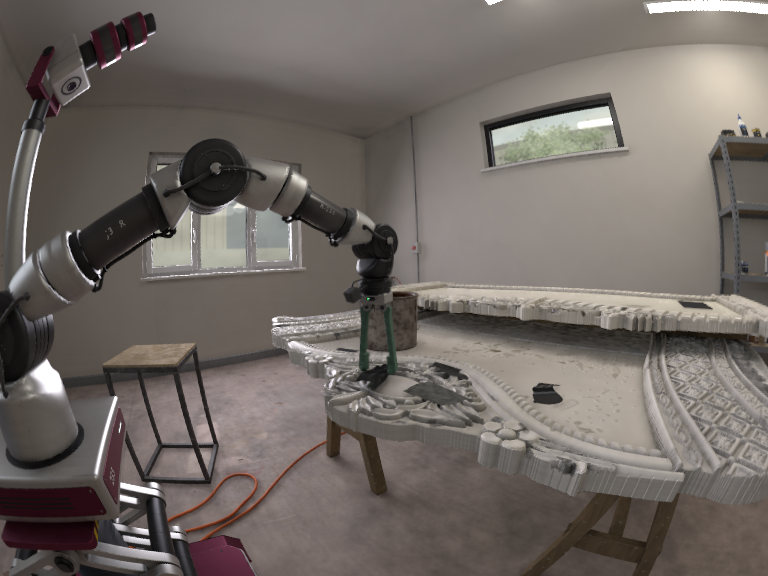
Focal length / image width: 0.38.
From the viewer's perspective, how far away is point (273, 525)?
829 millimetres

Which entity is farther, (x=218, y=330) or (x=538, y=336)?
(x=218, y=330)

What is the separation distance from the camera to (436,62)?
6.628ft

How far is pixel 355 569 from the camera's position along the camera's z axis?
2.141ft

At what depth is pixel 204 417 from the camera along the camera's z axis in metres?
1.62

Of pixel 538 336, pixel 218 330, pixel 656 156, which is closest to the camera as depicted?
pixel 538 336

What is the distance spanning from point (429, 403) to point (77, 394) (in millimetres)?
3094

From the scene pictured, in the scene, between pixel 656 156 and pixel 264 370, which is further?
pixel 264 370

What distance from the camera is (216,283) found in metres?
2.65

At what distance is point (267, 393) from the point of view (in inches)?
83.48

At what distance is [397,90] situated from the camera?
8.285ft

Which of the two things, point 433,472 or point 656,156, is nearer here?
point 433,472

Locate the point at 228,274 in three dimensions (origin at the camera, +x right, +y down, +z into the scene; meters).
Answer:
(-1.581, -0.137, 2.683)

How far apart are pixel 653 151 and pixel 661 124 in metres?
0.26

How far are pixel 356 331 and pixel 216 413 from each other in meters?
1.44

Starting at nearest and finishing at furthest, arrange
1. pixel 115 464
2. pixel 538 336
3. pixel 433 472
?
1. pixel 115 464
2. pixel 538 336
3. pixel 433 472

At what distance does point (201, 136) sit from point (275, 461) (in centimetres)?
305.9

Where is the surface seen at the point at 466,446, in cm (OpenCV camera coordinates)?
(13.0, 25.0, 40.2)

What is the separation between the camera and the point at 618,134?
1.59 meters

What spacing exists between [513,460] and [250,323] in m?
3.06

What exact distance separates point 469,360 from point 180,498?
1384 mm

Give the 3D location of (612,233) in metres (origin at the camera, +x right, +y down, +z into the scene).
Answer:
(1.743, -0.416, 1.726)

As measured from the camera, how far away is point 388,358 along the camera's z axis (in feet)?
1.95
